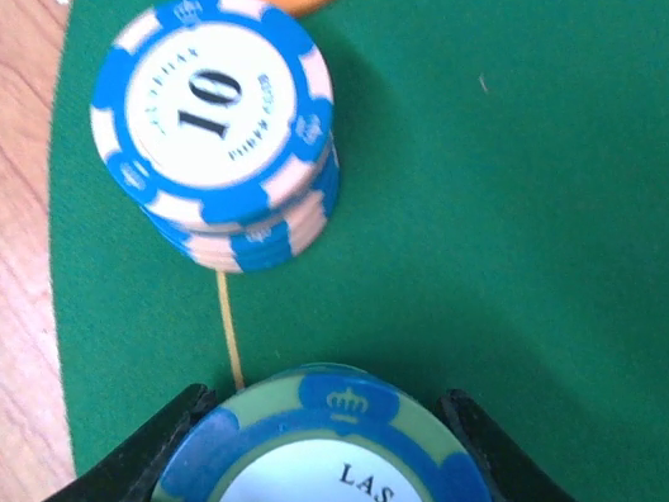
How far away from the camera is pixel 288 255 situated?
9.9 centimetres

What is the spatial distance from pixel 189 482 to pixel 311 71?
0.204 ft

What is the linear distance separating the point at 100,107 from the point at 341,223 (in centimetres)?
4.9

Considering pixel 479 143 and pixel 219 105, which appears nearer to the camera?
pixel 219 105

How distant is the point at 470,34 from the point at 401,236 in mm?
46

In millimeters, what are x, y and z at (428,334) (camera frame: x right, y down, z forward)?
(19, 16, 100)

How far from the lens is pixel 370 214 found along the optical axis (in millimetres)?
102

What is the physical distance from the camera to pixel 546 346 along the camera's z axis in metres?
0.099

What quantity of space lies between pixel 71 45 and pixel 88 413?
0.079 meters

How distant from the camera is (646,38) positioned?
10.4cm

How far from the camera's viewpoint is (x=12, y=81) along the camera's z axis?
0.356 ft

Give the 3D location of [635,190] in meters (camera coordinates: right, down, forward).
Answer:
(0.061, -0.012, 0.102)

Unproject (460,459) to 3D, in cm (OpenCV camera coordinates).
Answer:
(1.6, 2.6, 6.2)

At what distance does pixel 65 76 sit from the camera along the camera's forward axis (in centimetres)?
10.5

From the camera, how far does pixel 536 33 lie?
0.343 ft

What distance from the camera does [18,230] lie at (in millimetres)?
105

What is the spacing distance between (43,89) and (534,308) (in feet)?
0.381

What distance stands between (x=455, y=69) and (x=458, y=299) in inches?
1.90

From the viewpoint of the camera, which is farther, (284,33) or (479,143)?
(479,143)

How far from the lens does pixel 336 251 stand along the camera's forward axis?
3.99 inches

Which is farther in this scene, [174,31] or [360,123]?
[360,123]
